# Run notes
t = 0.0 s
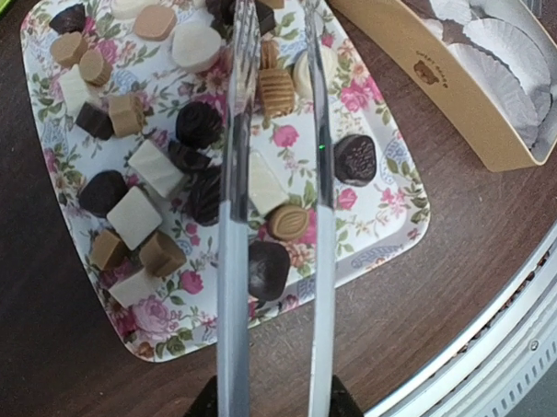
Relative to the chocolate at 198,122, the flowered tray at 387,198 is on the right in the image.
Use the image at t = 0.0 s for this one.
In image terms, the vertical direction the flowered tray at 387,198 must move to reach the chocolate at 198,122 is up.
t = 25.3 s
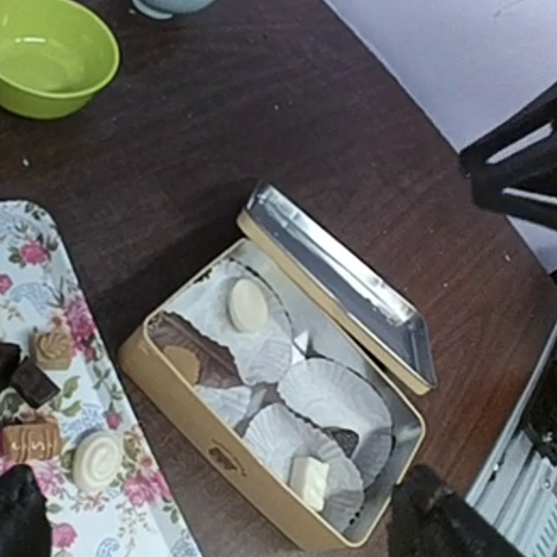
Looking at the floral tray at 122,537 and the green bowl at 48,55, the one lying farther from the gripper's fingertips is the green bowl.
